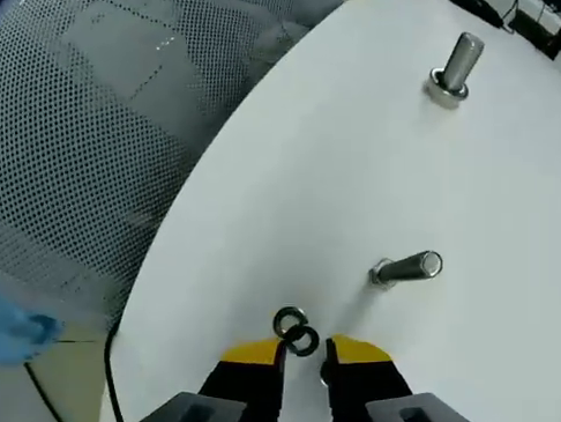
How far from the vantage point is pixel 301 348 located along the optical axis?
119mm

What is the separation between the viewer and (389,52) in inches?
7.27

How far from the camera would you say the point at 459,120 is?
15.1 cm

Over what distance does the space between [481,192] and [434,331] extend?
4.07 inches

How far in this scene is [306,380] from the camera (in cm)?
11.4

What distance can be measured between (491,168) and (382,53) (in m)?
0.14

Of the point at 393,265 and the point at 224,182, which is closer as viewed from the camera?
the point at 393,265

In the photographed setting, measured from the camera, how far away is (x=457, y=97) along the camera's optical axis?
138 millimetres

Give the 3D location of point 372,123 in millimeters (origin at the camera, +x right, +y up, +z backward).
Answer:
(65, 64, -159)

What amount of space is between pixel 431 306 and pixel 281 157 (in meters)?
0.13

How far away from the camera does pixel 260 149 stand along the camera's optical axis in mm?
164

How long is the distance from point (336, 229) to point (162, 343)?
0.14 m

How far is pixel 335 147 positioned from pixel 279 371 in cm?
13.5

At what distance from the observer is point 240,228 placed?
0.15 m

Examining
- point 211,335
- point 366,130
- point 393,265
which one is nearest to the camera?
point 393,265

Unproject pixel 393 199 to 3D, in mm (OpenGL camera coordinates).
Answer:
(69, 8, -140)

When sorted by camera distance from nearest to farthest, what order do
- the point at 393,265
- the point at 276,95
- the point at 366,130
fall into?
the point at 393,265 → the point at 366,130 → the point at 276,95

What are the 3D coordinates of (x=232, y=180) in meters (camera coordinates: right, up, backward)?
(-0.032, 0.020, -0.159)

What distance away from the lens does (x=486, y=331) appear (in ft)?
0.33

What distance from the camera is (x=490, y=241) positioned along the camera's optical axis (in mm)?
120

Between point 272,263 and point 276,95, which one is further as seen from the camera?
point 276,95

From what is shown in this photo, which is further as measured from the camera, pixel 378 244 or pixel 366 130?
pixel 366 130

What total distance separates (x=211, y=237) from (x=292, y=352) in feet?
0.28
